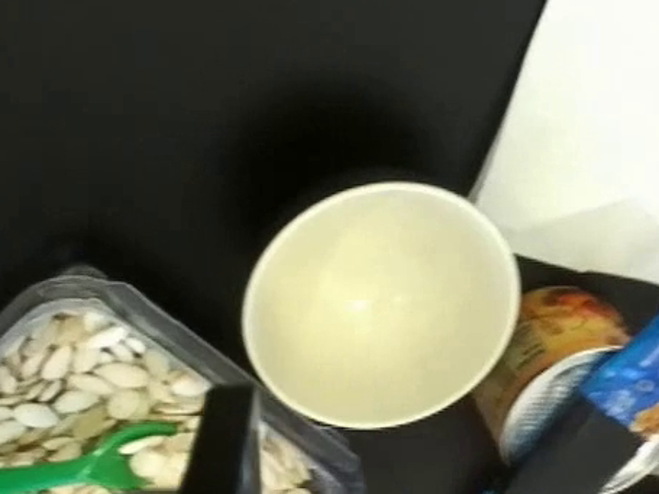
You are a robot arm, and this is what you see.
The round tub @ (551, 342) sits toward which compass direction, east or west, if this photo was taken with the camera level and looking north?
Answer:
east
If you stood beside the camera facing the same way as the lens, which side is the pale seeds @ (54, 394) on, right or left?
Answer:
left
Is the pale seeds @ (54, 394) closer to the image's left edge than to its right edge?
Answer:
yes
